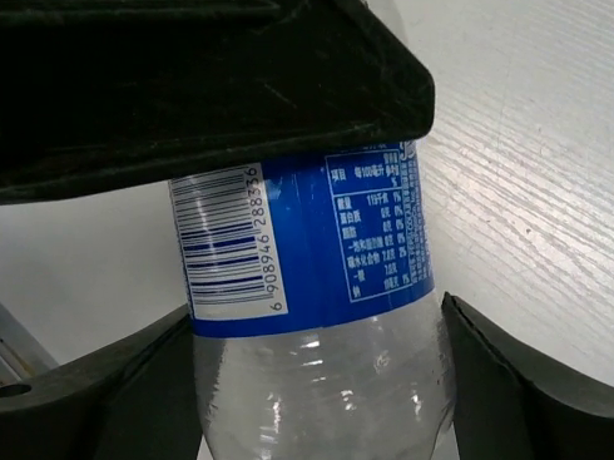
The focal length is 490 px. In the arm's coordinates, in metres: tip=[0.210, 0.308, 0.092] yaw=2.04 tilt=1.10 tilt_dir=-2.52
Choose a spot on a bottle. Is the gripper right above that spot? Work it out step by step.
Bottle: at (323, 372)
Spot straight below the gripper: (332, 306)
Offset right in the image ≈ 0.011 m
Offset up in the image ≈ -0.018 m
Image right, in the arm's axes = (cos(yaw), sin(yaw)) = (cos(2.04), sin(2.04)) = (-0.452, 0.892)
Image up, in the arm's axes = (-sin(yaw), cos(yaw)) = (-0.892, -0.452)
Move = offset right × image right + offset up × image up = 0.011 × (-0.452, 0.892) + (-0.018) × (-0.892, -0.452) = (0.011, 0.018) m
Goal = tip + move = (0.210, 0.308) + (0.011, 0.018) = (0.221, 0.326) m
Distance to move = √(0.011² + 0.018²) = 0.021 m
Lined up (within 0.02 m)? 0.021 ≥ 0.02, so no
